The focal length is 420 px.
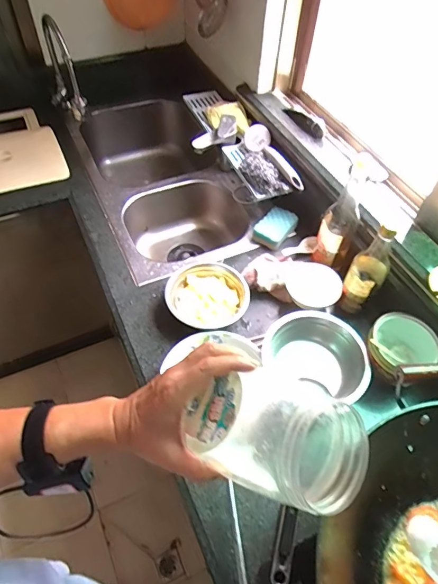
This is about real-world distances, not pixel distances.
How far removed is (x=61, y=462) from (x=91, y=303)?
3.741 ft

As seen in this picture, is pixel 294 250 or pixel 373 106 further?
pixel 373 106

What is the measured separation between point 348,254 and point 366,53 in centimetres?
69.8

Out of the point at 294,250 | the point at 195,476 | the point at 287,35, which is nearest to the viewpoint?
the point at 195,476

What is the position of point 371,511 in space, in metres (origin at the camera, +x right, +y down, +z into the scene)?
(0.212, 0.304, 0.577)

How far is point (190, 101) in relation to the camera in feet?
4.280

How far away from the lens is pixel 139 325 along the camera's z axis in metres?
0.864

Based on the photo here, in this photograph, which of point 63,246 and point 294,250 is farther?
point 63,246

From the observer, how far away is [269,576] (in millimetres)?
601

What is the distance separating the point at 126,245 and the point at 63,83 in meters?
0.716

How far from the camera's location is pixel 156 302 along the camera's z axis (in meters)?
0.892

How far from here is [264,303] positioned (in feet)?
3.013

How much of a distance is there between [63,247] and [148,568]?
41.58 inches

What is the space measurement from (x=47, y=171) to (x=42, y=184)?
0.047 metres

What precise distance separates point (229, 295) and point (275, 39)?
71.0 centimetres

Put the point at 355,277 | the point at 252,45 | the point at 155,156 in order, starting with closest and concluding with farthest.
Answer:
the point at 355,277 < the point at 252,45 < the point at 155,156

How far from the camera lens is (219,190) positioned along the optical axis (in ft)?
3.832

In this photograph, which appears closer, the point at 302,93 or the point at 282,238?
the point at 282,238

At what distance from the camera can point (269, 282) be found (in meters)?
0.901

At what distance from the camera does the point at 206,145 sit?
1094 millimetres

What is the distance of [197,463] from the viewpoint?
0.401 metres

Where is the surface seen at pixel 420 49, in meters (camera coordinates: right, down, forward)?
(0.612, -0.733, 1.259)

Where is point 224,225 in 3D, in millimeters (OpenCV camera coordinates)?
(15, -200, 1243)
